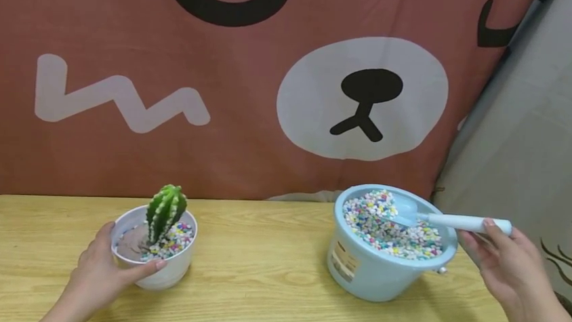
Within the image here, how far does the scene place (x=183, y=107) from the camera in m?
0.569

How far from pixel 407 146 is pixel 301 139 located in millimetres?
228

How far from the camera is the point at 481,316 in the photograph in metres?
0.569

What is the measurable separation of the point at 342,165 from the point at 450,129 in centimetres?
25.3

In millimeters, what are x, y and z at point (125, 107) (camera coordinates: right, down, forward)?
(-281, -104, 548)

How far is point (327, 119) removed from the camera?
63.7 centimetres

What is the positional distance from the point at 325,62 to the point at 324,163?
0.243 m

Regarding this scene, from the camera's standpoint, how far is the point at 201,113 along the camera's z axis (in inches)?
22.82

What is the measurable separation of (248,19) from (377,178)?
46.2 centimetres

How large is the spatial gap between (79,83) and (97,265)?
33.0 cm

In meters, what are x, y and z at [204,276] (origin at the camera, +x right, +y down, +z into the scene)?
(-0.143, 0.225, 0.546)

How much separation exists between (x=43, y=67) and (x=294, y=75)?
40.6 cm

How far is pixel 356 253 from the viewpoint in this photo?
1.639ft

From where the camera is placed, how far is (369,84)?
1.934 feet

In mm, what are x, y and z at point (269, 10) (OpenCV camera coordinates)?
(-26, -254, 494)

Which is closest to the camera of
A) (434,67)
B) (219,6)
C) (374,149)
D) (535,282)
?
(535,282)

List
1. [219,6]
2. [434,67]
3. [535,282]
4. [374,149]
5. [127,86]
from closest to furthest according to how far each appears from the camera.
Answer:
[535,282] → [219,6] → [127,86] → [434,67] → [374,149]

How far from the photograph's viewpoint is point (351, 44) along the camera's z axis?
0.544 m

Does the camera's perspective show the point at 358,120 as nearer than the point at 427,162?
Yes

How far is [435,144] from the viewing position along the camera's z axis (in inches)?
28.31

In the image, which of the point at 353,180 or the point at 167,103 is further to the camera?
the point at 353,180

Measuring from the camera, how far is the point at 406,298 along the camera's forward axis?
1.903ft

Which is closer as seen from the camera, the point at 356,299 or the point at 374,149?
the point at 356,299
